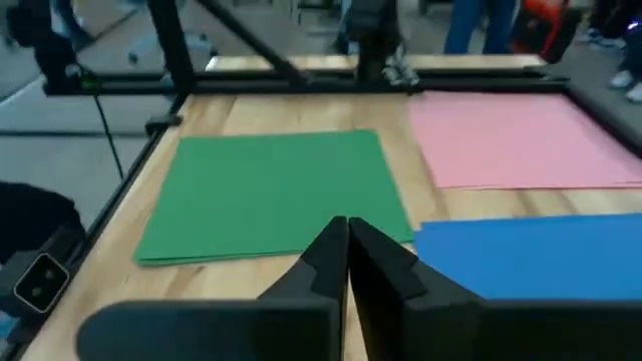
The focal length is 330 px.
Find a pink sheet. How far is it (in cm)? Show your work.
Location: (503, 140)
Opposite edges: (417, 140), (614, 140)
Apparent span = 614 − 417 = 197 px
Physical span ≈ 30.4 cm
Depth = focal length × physical span ÷ apparent span = 330 × 30.4 ÷ 197 = 50.9 cm
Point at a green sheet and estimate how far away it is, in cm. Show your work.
Location: (257, 190)
Opposite edges: (156, 203), (392, 181)
Apparent span = √((392 − 156)² + (203 − 181)²) = 237 px
Physical span ≈ 30.9 cm
Depth = focal length × physical span ÷ apparent span = 330 × 30.9 ÷ 237 = 43.0 cm
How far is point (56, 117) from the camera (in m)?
2.243
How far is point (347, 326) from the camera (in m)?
0.302
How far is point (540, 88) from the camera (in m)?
0.603
